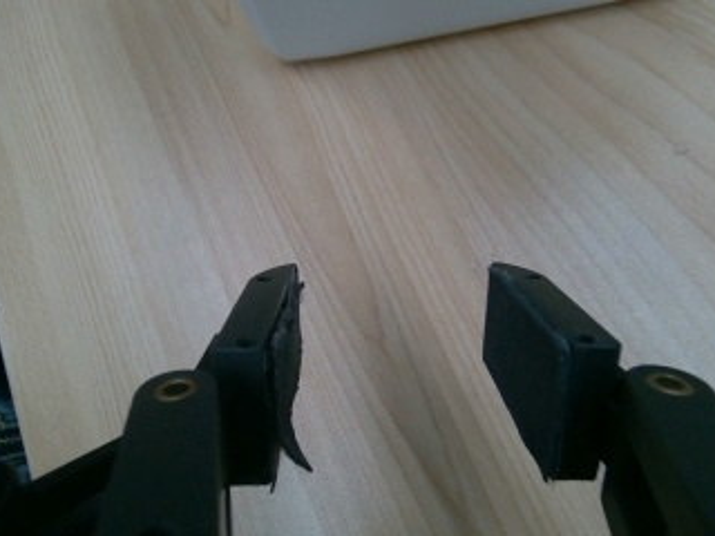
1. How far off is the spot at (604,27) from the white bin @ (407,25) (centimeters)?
6.9 cm
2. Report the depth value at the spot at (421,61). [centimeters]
17.6 cm
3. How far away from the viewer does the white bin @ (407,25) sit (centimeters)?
16.4 cm
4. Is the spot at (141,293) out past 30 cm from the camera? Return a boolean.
false
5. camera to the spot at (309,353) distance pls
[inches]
6.0 in
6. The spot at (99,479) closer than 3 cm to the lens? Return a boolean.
false
